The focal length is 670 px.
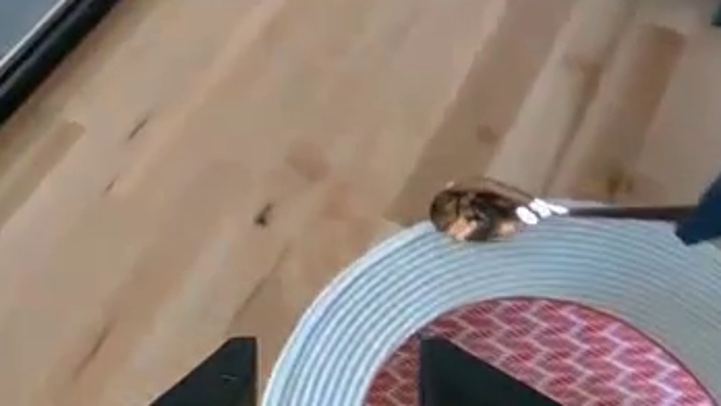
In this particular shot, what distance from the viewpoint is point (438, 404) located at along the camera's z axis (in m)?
0.097

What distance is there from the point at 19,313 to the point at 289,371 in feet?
0.570

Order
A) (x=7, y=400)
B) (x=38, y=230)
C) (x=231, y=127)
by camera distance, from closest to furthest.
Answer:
1. (x=7, y=400)
2. (x=38, y=230)
3. (x=231, y=127)

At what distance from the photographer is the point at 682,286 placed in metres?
0.445

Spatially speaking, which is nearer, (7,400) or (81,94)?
(7,400)

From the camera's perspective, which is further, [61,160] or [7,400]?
[61,160]

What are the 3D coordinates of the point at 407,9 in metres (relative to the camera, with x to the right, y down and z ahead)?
(0.034, -0.153, 0.556)

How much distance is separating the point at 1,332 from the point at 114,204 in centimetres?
11.1

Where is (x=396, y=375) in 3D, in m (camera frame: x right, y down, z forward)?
(0.020, 0.099, 0.381)

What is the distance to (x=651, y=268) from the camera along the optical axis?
0.449 metres

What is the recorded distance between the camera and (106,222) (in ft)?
1.417

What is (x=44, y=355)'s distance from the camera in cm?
38.2

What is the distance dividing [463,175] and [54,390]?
301mm

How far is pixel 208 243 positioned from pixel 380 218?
0.115 metres

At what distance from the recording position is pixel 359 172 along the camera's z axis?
47.1 centimetres

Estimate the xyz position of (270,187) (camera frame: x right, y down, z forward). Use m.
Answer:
(-0.063, -0.010, 0.458)

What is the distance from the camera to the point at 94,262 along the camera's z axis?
0.417m

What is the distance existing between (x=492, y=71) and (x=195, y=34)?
229mm

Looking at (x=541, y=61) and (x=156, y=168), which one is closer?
(x=156, y=168)

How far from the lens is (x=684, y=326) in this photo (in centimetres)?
43.1

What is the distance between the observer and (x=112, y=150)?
461mm

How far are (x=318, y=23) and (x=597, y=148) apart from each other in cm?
22.8

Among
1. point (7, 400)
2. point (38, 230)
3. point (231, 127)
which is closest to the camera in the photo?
point (7, 400)
